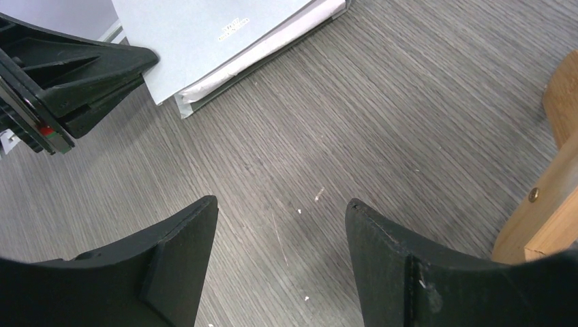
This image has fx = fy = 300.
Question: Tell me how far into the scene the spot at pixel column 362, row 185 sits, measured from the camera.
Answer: About 19.1 centimetres

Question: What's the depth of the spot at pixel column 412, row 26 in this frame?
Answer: About 20.0 centimetres

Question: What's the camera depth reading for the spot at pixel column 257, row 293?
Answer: About 19.9 centimetres

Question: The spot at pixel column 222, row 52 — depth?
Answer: About 20.3 centimetres

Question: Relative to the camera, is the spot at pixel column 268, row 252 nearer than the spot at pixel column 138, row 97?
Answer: Yes

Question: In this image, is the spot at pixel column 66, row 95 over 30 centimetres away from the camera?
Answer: No

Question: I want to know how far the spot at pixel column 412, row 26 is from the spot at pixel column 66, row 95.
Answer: About 22.7 centimetres

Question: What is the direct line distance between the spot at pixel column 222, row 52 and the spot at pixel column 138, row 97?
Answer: About 11.3 centimetres

